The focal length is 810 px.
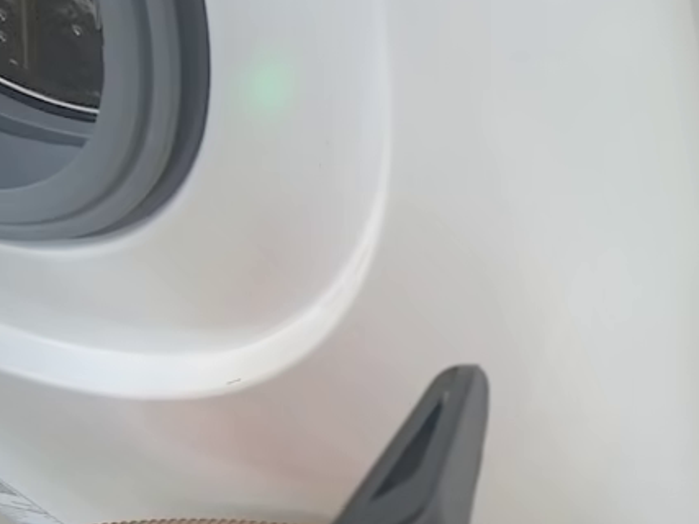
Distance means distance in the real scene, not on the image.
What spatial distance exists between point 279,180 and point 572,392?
4.70 inches

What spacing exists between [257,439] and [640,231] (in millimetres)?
240

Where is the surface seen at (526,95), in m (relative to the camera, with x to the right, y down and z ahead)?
(0.040, -0.039, 0.185)

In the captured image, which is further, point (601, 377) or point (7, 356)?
point (7, 356)

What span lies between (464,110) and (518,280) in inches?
2.31

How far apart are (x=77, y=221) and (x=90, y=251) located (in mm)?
20

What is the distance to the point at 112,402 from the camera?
1.392ft

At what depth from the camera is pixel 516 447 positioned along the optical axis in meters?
0.30

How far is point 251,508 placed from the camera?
1.504 ft

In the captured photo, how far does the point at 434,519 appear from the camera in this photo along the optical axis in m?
0.08

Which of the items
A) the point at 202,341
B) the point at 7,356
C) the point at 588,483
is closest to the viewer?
the point at 588,483

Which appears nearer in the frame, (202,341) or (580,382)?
(580,382)

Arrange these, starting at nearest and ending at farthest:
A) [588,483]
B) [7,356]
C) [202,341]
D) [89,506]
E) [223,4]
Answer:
[223,4], [588,483], [202,341], [7,356], [89,506]

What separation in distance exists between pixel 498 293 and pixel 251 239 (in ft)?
0.36

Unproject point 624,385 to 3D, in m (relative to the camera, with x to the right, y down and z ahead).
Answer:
(0.085, 0.040, 0.242)

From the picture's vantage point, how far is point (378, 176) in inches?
9.16

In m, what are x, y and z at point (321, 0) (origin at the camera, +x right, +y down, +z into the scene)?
(-0.007, -0.068, 0.219)

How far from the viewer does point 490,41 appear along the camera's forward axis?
180mm

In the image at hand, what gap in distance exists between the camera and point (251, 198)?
0.30 meters

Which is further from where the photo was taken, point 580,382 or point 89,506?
point 89,506

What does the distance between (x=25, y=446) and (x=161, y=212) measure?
10.17 inches

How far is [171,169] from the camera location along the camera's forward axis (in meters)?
0.31

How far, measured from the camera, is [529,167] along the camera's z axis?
19.9 centimetres
